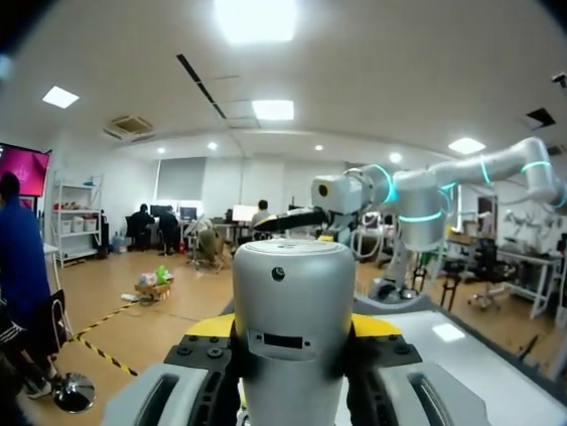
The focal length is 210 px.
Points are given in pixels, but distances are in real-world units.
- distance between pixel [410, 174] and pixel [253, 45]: 80.4 inches
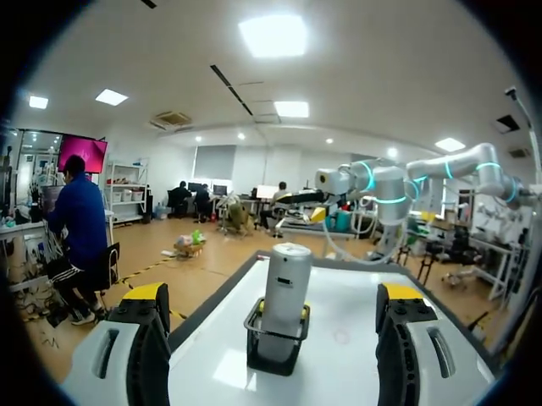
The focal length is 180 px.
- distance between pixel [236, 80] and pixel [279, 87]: 25.6 inches
